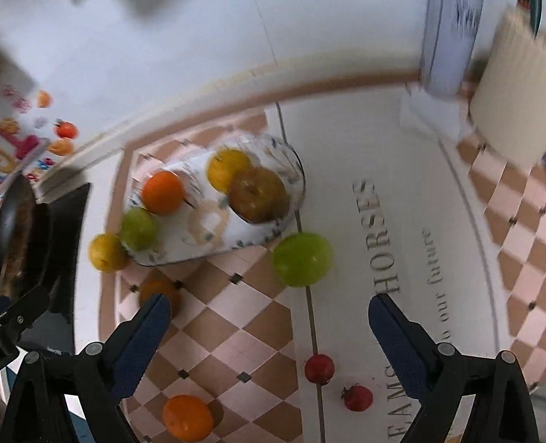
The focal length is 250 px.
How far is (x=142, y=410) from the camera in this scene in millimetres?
252

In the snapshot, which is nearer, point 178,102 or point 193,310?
point 193,310

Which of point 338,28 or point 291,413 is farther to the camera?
point 338,28

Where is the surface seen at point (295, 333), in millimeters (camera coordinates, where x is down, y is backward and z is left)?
(122, -257, -25)

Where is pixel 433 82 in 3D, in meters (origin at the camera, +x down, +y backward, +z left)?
(-0.228, -0.306, -0.263)

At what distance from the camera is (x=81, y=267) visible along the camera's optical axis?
1.222 feet

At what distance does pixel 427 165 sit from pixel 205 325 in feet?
1.161

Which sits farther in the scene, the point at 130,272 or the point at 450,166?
the point at 130,272

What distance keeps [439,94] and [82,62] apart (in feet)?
1.933

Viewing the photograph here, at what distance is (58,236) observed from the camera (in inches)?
16.44

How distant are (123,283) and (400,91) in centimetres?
54.5

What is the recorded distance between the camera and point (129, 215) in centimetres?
30.3

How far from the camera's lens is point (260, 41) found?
31.5 centimetres

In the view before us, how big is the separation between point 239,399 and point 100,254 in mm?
270

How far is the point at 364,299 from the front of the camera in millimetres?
253

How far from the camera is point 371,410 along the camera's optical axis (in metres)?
0.202

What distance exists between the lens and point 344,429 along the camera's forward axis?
0.656 feet

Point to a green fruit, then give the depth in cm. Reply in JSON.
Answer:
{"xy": [302, 260], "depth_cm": 24.2}
